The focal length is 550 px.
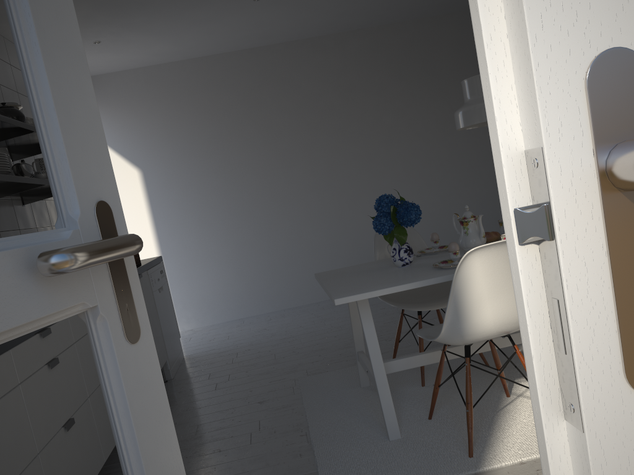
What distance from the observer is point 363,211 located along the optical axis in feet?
18.2

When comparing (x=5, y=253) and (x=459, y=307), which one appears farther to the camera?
(x=459, y=307)

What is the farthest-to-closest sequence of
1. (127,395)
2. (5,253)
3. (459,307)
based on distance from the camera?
(459,307), (127,395), (5,253)

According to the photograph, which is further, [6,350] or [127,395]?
[6,350]

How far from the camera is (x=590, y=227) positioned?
0.34 m

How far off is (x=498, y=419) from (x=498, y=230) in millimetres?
3719

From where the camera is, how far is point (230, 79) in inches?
209

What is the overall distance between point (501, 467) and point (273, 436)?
42.7 inches

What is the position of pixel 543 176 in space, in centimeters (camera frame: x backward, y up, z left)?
(-34, 5, -14)

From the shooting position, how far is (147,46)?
4.65m

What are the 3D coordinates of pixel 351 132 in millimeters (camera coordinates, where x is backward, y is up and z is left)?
(-5466, 1266, -342)

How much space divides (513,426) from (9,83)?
3.79 m

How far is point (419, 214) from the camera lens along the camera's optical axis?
8.26 ft

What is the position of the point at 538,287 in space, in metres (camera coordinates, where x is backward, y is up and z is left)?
(-0.36, -0.02, -0.15)

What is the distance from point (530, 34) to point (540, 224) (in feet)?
0.37

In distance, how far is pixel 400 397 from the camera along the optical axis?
2750 mm

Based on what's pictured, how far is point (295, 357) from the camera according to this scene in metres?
3.83

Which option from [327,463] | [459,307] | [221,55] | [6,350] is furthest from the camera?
[221,55]

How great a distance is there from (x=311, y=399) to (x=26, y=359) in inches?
60.3

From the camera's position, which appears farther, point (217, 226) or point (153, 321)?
point (217, 226)

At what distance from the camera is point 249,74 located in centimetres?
531

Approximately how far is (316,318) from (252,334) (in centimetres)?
58

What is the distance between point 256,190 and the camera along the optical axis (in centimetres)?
543
